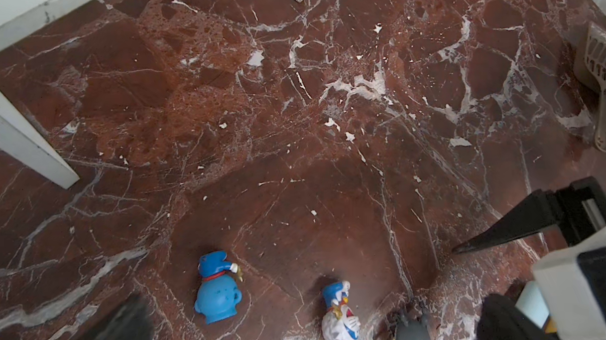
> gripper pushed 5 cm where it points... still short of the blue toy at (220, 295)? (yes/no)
Yes.
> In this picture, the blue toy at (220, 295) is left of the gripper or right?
Left.
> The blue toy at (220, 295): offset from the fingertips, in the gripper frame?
Left 6.6 cm, down 13.0 cm, forward 10.8 cm.
